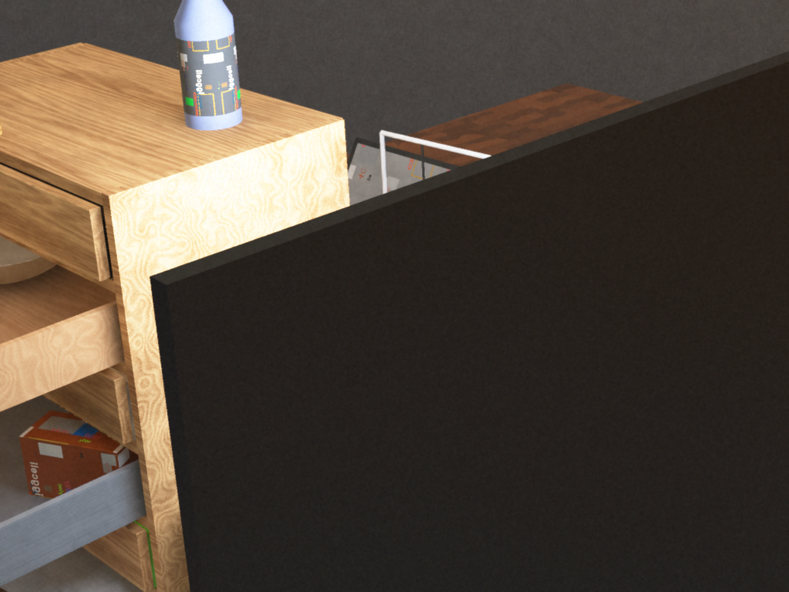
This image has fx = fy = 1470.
camera range to the spot at [770, 448]: 1.49 meters
camera range to the spot at [585, 205]: 1.18 meters
camera range to the spot at [55, 488]: 1.55 meters
camera range to the spot at [10, 415]: 1.74 meters
camera range to the spot at [290, 66]: 4.30 meters
